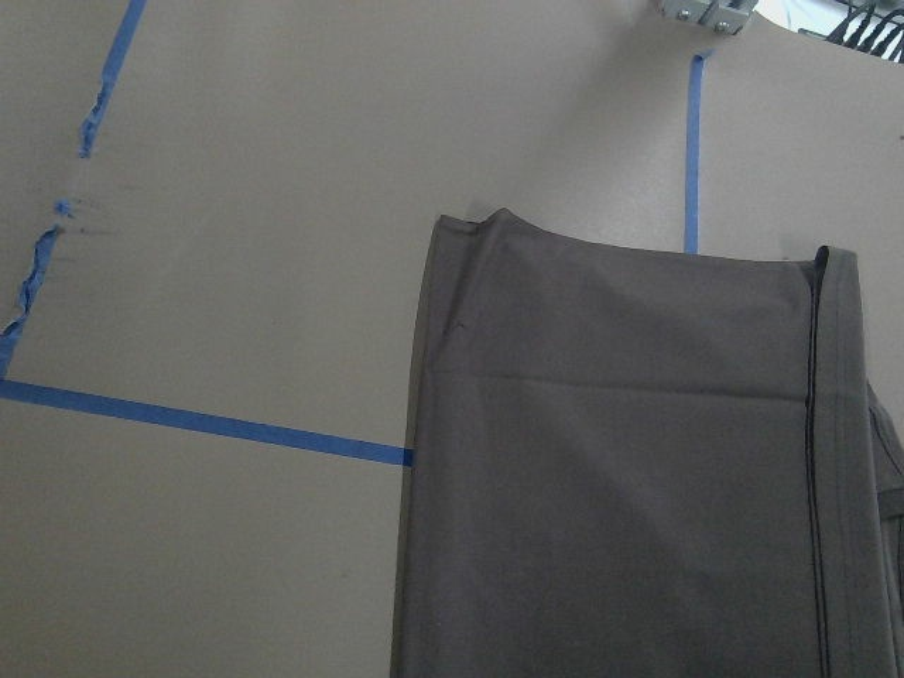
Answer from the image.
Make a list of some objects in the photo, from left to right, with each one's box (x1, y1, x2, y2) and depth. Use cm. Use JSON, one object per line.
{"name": "blue tape", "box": [0, 380, 412, 466], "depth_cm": 34.8}
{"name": "blue tape", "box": [0, 225, 61, 379], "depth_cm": 36.6}
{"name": "blue tape", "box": [79, 0, 145, 158], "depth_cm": 41.5}
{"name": "dark gray cloth", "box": [397, 210, 900, 678], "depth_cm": 40.1}
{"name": "blue tape", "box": [684, 49, 713, 254], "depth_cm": 46.0}

